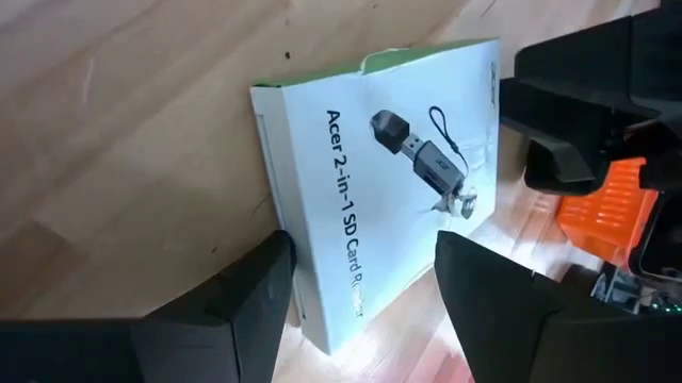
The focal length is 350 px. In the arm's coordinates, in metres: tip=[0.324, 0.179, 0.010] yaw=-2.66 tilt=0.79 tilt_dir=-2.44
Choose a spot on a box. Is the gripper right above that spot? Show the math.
Box: at (370, 123)
Spot straight below the gripper: (372, 250)
Error right in the picture ≈ -0.006 m
Error up in the picture ≈ 0.038 m
Picture right, in the arm's axes = (cos(yaw), sin(yaw)) = (cos(-2.66), sin(-2.66)) = (-0.886, -0.463)
Picture up, in the arm's axes = (-sin(yaw), cos(yaw)) = (0.463, -0.886)
Move = error right · picture right + error up · picture up = -0.006 · (-0.886, -0.463) + 0.038 · (0.463, -0.886) = (0.023, -0.031) m
Goal = tip + move = (0.324, 0.179) + (0.023, -0.031) = (0.347, 0.148) m
Length of the move = √(0.023² + (-0.031)²) = 0.039 m
Lined up (within 0.02 m)? 0.039 ≥ 0.02, so no
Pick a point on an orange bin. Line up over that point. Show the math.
Orange bin: at (602, 217)
Spot straight below the gripper: (372, 250)
Error right in the picture ≈ 0.234 m
Error up in the picture ≈ -0.031 m (measured in the arm's xy plane; from this camera angle, the point appears above the landing spot)
Picture right, in the arm's axes = (cos(yaw), sin(yaw)) = (cos(-2.66), sin(-2.66)) = (-0.886, -0.463)
Picture up, in the arm's axes = (-sin(yaw), cos(yaw)) = (0.463, -0.886)
Move = error right · picture right + error up · picture up = 0.234 · (-0.886, -0.463) + (-0.031) · (0.463, -0.886) = (-0.222, -0.081) m
Goal = tip + move = (0.324, 0.179) + (-0.222, -0.081) = (0.102, 0.098) m
Length of the move = √((-0.222)² + (-0.081)²) = 0.236 m
Lined up before moving (within 0.02 m)? 0.236 ≥ 0.02, so no
